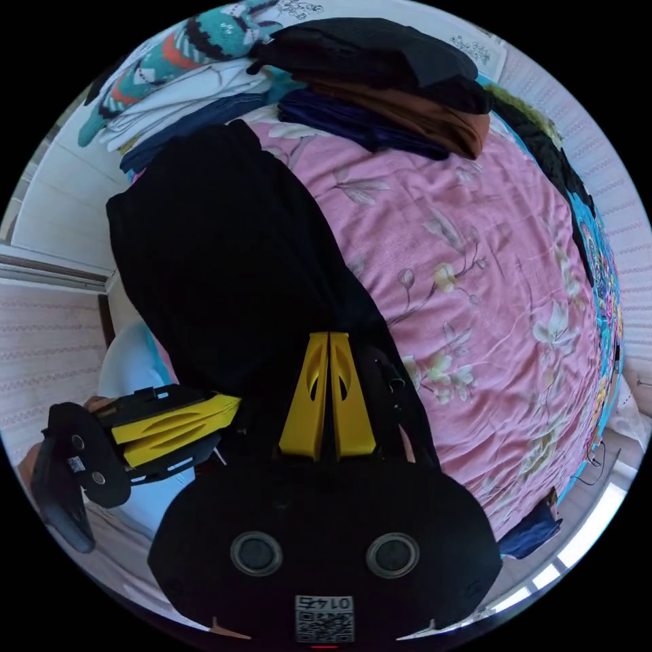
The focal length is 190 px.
the depth at the spot at pixel (382,181)? Answer in a sentence.
Answer: The camera sees the spot at pixel (382,181) at a depth of 17.7 centimetres.
Where in the image can you see the quilt?
Answer: (489,272)
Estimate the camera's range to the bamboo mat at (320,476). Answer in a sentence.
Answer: I can't find the bamboo mat in this picture.
